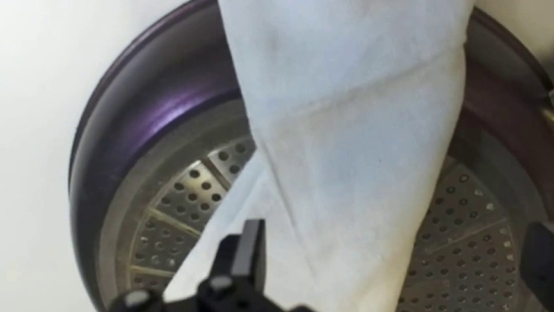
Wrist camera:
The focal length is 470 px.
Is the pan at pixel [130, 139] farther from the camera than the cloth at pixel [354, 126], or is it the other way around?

That would be the pan.

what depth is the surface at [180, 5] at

That's 259 millimetres.

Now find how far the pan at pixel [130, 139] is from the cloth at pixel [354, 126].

They're about 110 millimetres apart.

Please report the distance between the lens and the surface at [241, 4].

About 193 millimetres.

